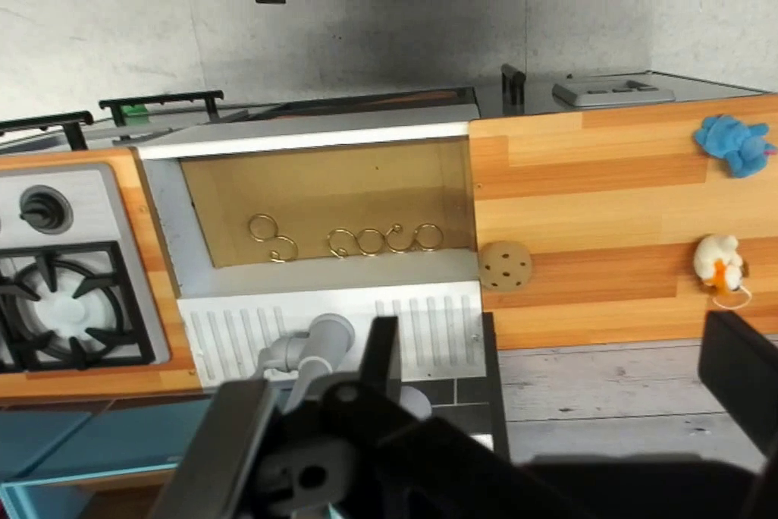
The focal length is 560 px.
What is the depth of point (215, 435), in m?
0.099
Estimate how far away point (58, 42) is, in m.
1.071
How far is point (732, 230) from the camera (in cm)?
54.3
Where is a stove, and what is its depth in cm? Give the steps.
Position in the image: (66, 306)
Endpoints: (60, 168), (73, 369)
Size in the image = √((73 − 60)² + (369 − 168)²) = 201 px
Real size ≈ 21.7 cm
Depth = focal length × real size ÷ size in the image = 560 × 21.7 ÷ 201 = 60.5 cm
